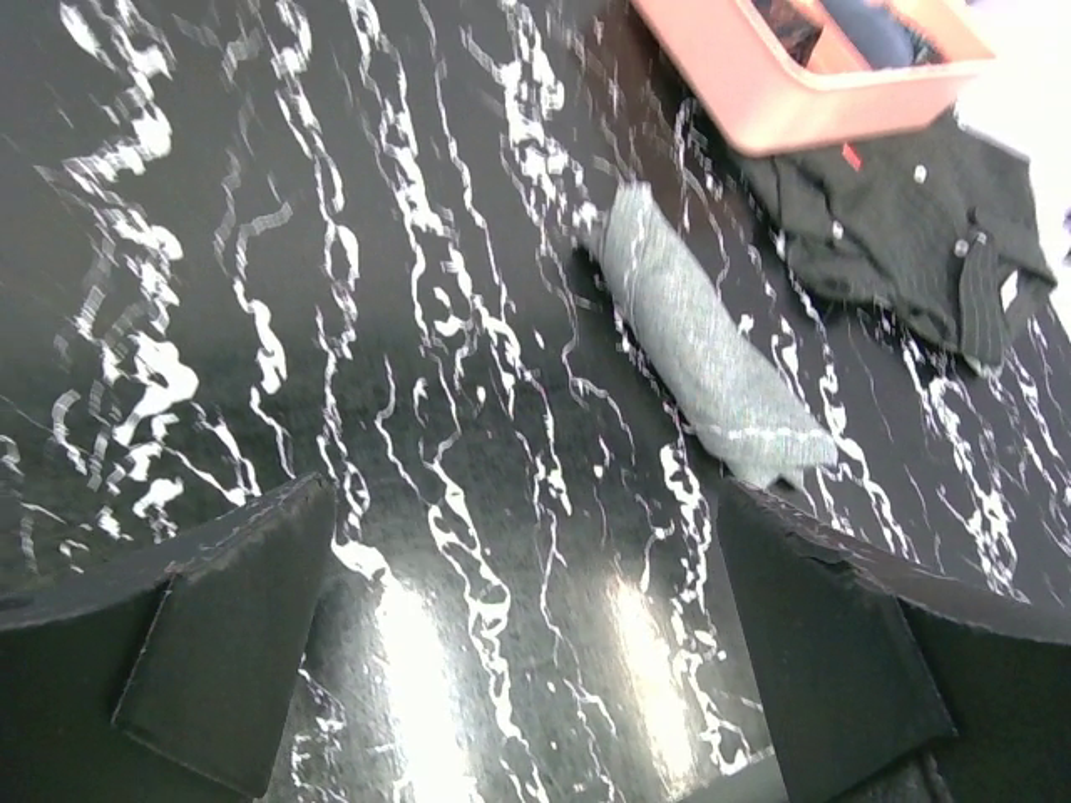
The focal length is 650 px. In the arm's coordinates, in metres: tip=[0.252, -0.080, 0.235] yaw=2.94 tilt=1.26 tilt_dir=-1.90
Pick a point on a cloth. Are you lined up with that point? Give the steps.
Cloth: at (745, 414)
Where the gripper would land if it went straight down: (366, 586)
Error right in the picture ≈ 0.229 m
Error up in the picture ≈ 0.118 m
Picture right, in the arm's axes = (cos(yaw), sin(yaw)) = (cos(2.94), sin(2.94)) = (-0.980, 0.200)
Picture up, in the arm's axes = (-sin(yaw), cos(yaw)) = (-0.200, -0.980)
Move = error right * picture right + error up * picture up = 0.229 * (-0.980, 0.200) + 0.118 * (-0.200, -0.980) = (-0.248, -0.070) m
Target = tip + move = (0.252, -0.080) + (-0.248, -0.070) = (0.004, -0.150) m
Distance to move = sqrt((-0.248)^2 + (-0.070)^2) = 0.258 m
Lined up (within 0.02 m)? 0.258 >= 0.02, so no
